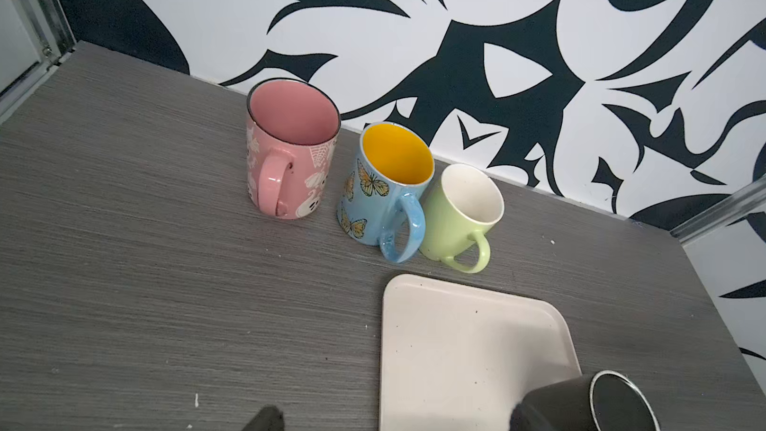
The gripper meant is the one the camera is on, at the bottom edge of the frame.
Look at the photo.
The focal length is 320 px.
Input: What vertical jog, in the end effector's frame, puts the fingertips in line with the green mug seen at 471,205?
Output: Down by 5.5 centimeters.
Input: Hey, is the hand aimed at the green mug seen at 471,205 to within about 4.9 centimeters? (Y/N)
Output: N.
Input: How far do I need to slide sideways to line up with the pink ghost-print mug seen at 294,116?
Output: Left by 10.2 centimeters.
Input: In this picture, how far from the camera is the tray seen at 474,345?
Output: About 38.4 centimeters.
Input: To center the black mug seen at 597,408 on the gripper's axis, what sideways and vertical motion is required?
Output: Right by 18.6 centimeters; down by 16.5 centimeters.
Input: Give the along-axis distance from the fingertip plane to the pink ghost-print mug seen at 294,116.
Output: About 30.3 centimeters.
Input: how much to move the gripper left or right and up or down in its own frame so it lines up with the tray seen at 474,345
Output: Right by 10.2 centimeters; down by 18.7 centimeters.
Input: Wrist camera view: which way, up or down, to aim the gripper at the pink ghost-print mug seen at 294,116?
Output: Up.
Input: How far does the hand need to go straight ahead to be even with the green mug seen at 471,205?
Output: About 32.5 centimeters.
